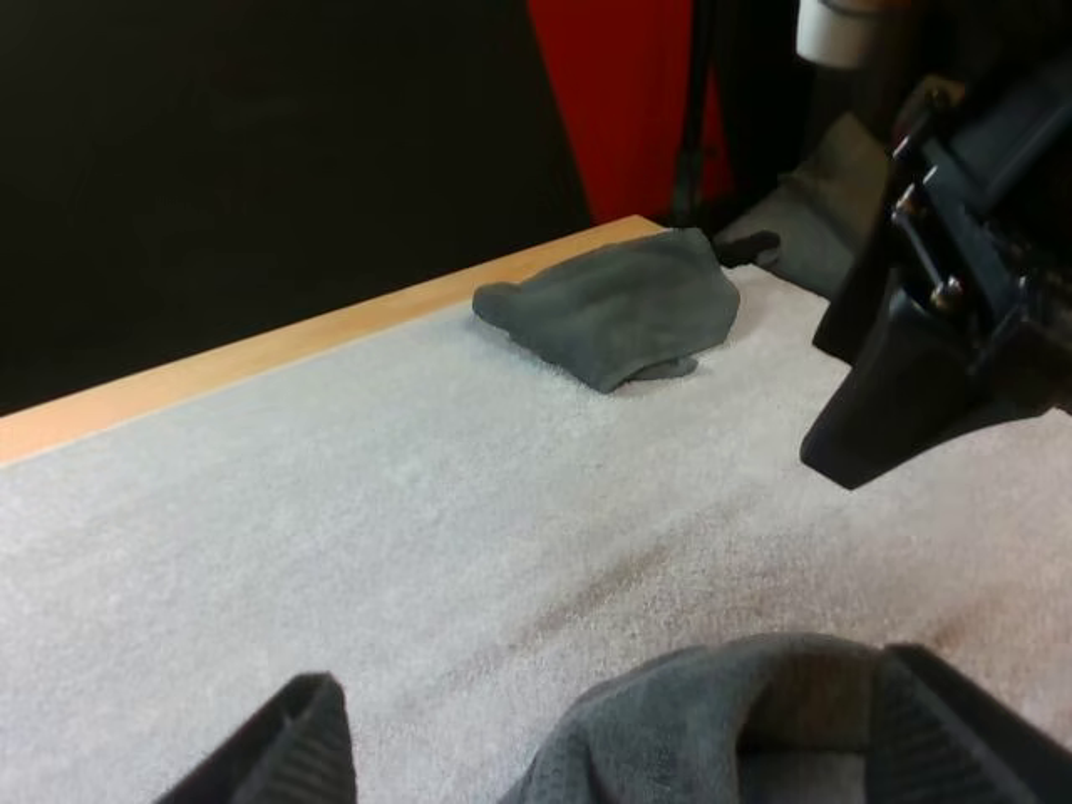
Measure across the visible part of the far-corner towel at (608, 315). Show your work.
Physical size ~ 7.5 cm
Opposite edges: (592, 252), (626, 380)
Size in pixels = sqrt((626 - 592)**2 + (380 - 252)**2) = 132 px
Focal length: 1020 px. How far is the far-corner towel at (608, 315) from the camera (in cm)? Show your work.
Distance from the camera = focal length * physical size / size in pixels = 1020 * 7.5 / 132 = 58.0 cm
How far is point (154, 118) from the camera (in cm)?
65.2
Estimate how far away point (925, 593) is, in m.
0.430
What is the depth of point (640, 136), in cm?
92.9
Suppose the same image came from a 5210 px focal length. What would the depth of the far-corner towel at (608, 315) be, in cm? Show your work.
Distance from the camera = focal length * physical size / size in pixels = 5210 * 7.5 / 132 = 296.0 cm
